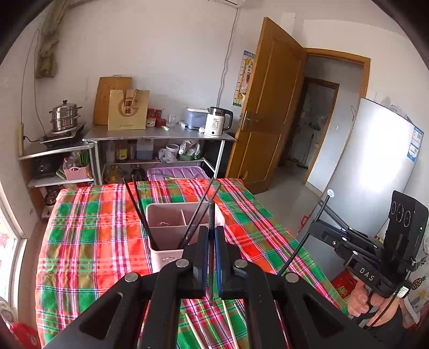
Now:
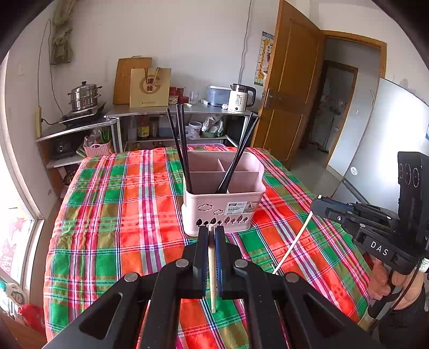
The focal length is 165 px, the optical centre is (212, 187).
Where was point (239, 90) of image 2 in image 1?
[216, 113]
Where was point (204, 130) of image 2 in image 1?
[181, 153]
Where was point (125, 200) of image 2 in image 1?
[99, 241]
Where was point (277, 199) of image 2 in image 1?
[244, 237]
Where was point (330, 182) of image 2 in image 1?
[309, 198]
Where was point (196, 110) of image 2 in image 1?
[173, 135]
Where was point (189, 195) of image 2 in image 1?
[152, 251]
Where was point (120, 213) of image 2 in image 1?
[96, 255]
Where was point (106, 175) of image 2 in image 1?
[82, 212]
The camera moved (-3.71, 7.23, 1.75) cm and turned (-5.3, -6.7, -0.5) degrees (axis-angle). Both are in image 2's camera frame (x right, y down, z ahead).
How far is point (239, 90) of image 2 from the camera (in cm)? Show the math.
Match in image 1: (216, 113)
Lens distortion: too large to triangulate
Depth ~ 109.9 cm
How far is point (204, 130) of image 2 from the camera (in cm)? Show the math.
Match in image 1: (181, 153)
Lens distortion: small
Corrected for the turn = (181, 153) rotated by (5.3, 6.7, 0.5) degrees = (201, 137)
Parallax in y = 137 - 130 = 7 px, too small to triangulate
Depth ~ 151.5 cm
